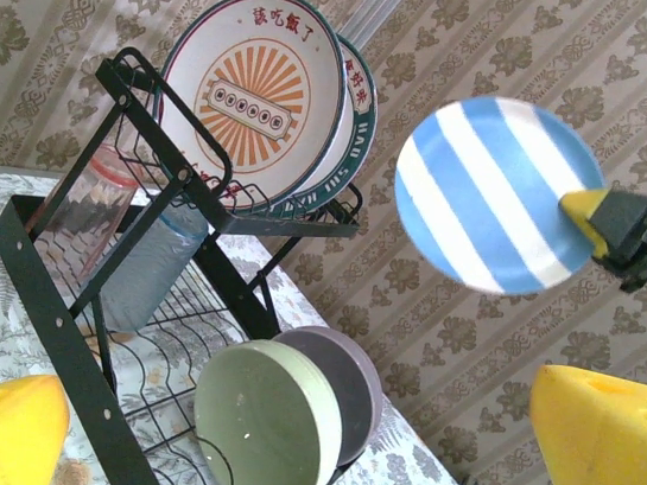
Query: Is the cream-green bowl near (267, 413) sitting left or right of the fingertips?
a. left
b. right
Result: a
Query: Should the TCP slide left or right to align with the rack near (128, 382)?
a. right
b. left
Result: b
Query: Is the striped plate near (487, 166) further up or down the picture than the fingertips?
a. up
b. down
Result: a
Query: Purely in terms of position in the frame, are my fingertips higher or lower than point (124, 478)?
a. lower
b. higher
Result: b
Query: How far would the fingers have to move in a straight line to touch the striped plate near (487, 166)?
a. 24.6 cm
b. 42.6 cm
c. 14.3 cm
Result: b
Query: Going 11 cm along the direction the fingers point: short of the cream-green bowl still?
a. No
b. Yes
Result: b
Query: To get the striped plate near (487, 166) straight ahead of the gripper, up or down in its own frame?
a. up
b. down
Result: b
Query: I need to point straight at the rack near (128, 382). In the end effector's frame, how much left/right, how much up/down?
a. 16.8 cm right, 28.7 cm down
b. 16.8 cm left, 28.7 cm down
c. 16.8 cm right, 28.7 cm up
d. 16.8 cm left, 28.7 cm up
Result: b
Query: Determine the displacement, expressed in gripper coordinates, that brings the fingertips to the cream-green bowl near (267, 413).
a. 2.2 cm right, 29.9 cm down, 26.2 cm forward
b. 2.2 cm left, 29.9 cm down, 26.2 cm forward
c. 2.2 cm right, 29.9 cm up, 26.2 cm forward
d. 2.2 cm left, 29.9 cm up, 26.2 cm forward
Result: b
